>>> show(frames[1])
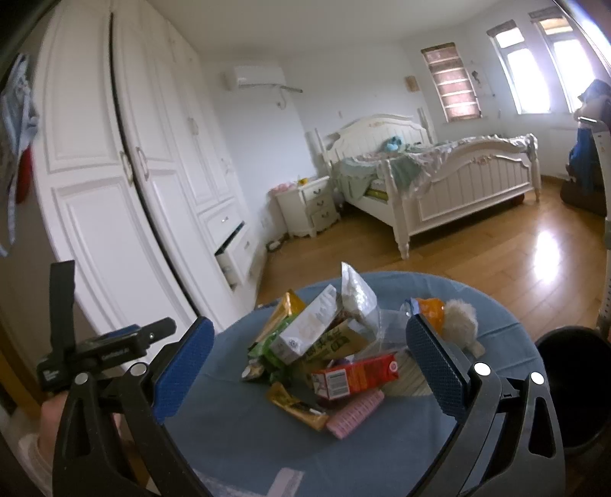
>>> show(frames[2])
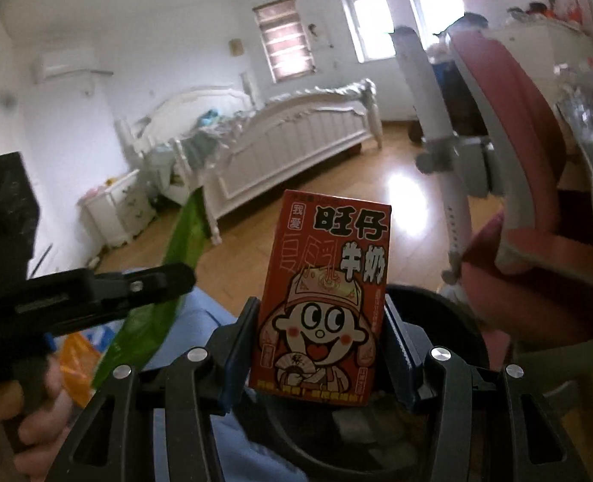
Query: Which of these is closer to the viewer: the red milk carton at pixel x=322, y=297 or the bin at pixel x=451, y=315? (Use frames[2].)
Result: the red milk carton
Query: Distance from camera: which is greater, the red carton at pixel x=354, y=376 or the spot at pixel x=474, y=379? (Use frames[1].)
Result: the red carton at pixel x=354, y=376
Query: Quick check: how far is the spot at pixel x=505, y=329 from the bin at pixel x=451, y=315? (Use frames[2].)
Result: about 15.7 cm
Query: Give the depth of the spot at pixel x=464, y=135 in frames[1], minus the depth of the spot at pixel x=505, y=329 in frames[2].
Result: 261.0 cm
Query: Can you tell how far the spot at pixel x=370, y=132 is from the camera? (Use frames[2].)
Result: about 240.5 cm
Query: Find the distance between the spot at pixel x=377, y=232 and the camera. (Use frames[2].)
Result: about 10.8 cm
